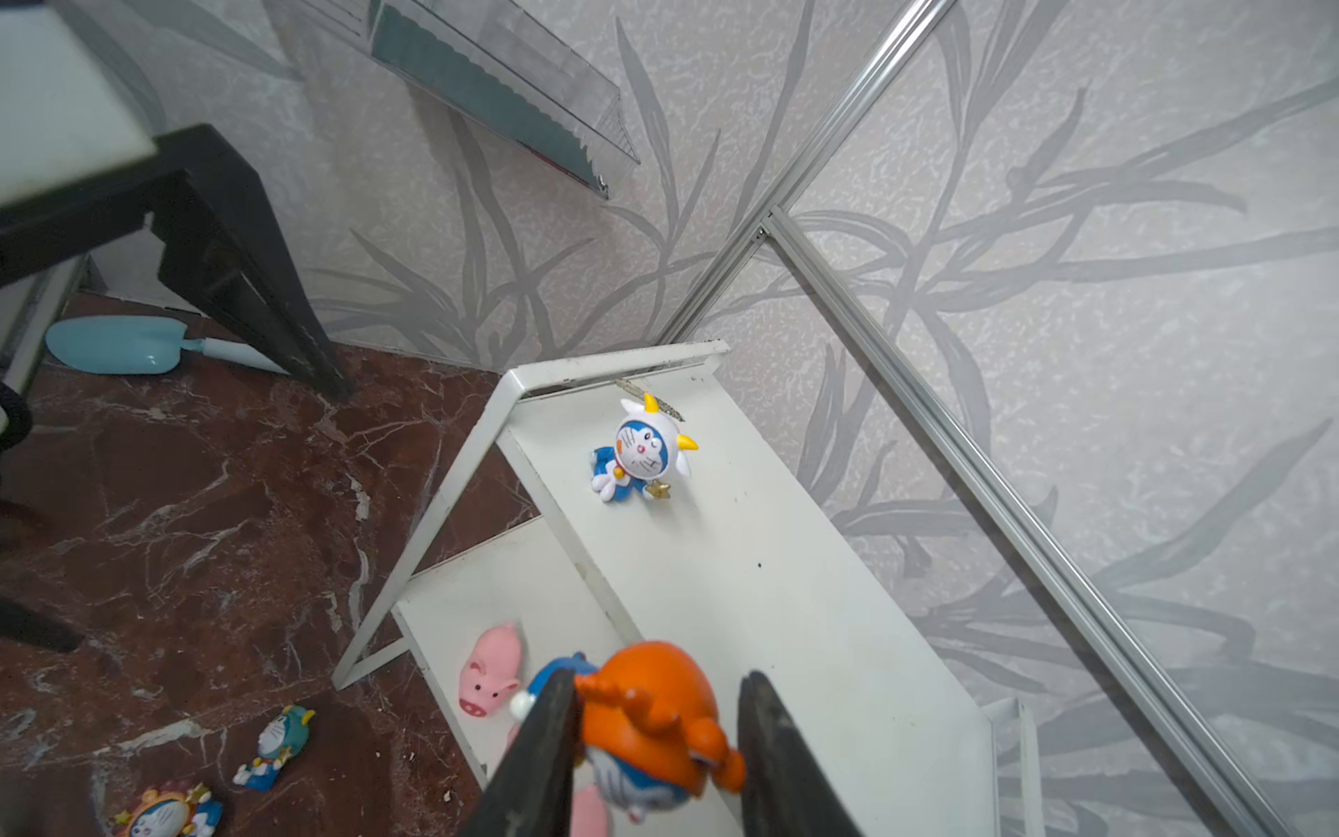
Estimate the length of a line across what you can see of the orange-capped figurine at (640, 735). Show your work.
Physical span: about 2.5 cm
Edge pixels: (586, 755), (716, 707)
Span in pixels = sqrt((716 - 586)^2 + (755 - 707)^2) = 139 px
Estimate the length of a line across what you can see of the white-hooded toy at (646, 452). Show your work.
Physical span: about 4.5 cm
Edge pixels: (621, 499), (667, 414)
Span in pixels = sqrt((667 - 621)^2 + (499 - 414)^2) = 97 px
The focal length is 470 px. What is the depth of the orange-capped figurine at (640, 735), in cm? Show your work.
Distance = focal length * physical span / span in pixels = 470 * 2.5 / 139 = 8.5 cm
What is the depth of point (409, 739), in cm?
39.6
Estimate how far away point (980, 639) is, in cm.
51.0
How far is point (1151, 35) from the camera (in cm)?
45.5
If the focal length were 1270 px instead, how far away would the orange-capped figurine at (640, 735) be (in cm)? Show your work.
Distance = focal length * physical span / span in pixels = 1270 * 2.5 / 139 = 22.8 cm
